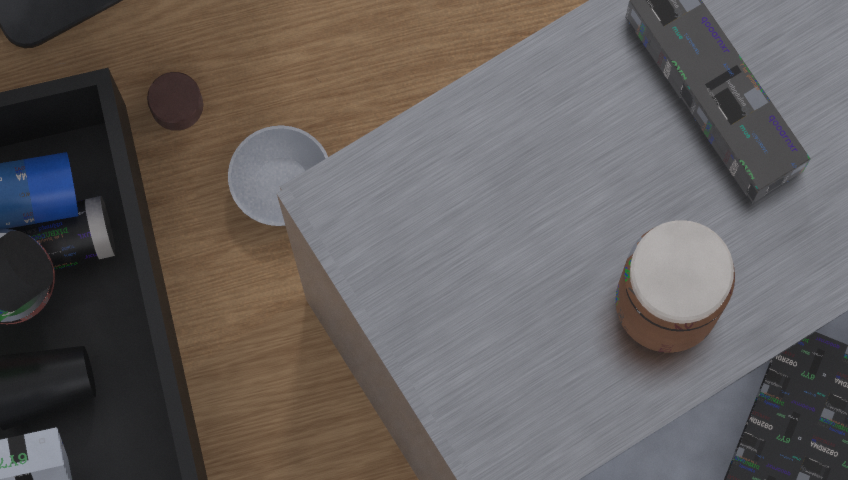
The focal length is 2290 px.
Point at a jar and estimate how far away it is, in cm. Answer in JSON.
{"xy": [674, 286], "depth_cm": 163.8}
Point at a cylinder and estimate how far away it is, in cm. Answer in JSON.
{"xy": [175, 101], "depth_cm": 218.5}
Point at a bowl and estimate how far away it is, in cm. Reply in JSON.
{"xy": [270, 169], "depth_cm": 219.5}
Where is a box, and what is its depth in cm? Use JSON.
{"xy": [719, 93], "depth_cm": 175.0}
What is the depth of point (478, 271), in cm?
176.1
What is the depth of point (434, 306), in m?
1.755
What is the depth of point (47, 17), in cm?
222.5
